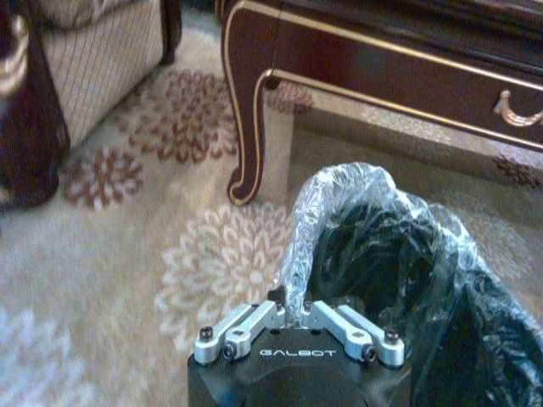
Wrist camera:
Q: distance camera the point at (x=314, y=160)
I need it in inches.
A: ~40.5 in
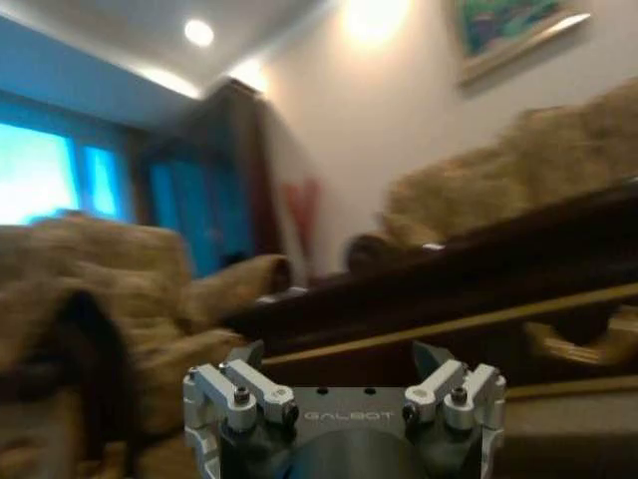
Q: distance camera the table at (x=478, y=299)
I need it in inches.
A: ~20.0 in
